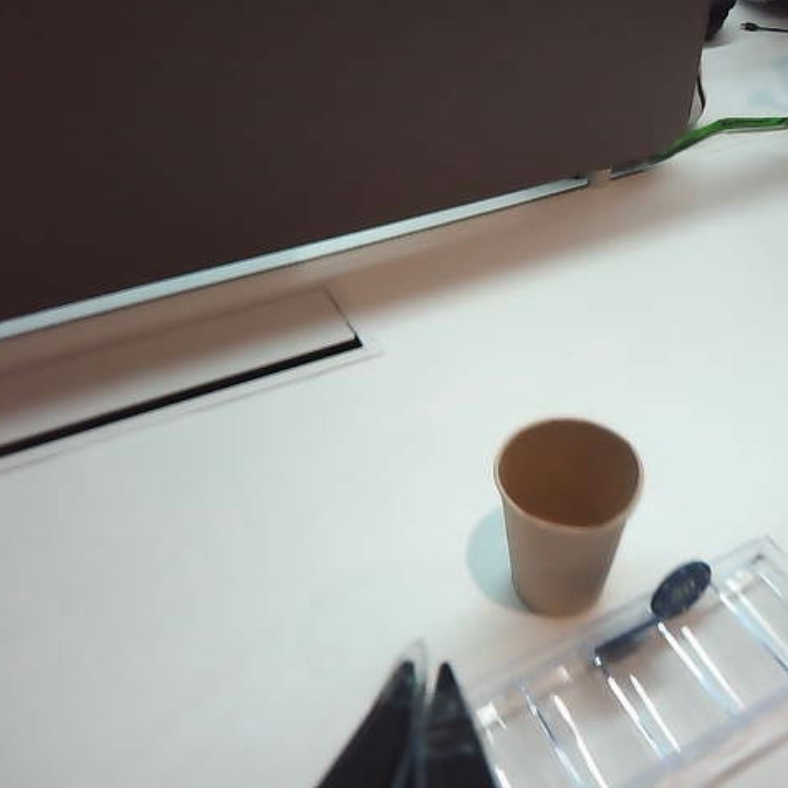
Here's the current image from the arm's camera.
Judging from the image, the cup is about 4.0 in long.
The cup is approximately 2.5 in in width.
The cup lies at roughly 16.1 in from the camera.
